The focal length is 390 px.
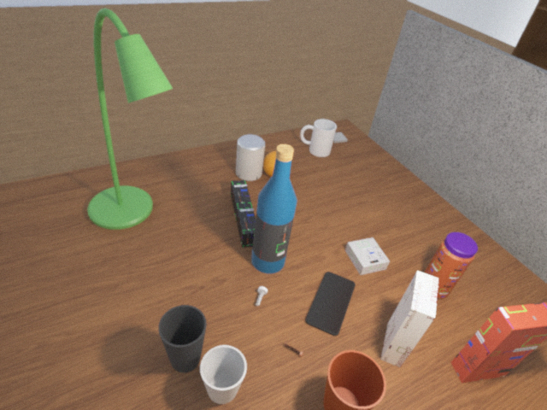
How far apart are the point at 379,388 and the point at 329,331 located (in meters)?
0.17

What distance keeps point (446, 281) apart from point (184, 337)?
0.54 meters

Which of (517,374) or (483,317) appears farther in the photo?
(483,317)

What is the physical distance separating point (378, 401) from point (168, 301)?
0.43 meters

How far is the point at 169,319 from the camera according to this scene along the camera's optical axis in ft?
2.11

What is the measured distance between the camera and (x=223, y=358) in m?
0.65

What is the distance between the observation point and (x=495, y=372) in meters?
0.70

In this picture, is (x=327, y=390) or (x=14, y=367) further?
(x=14, y=367)

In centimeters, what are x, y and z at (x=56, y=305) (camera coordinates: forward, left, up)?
(73.9, 41.2, -19.1)

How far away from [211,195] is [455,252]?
0.60m

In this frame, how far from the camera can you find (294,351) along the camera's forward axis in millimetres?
722

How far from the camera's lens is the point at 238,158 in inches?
41.25

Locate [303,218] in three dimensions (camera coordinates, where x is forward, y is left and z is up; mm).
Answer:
(996, -78, -34)

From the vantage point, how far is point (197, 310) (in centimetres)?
64.1

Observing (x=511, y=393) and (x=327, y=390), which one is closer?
(x=327, y=390)

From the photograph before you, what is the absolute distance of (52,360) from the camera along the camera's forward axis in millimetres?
661

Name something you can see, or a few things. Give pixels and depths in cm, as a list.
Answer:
- box [367, 255]: 88.2 cm
- cup [223, 372]: 66.8 cm

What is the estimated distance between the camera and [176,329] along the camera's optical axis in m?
0.67
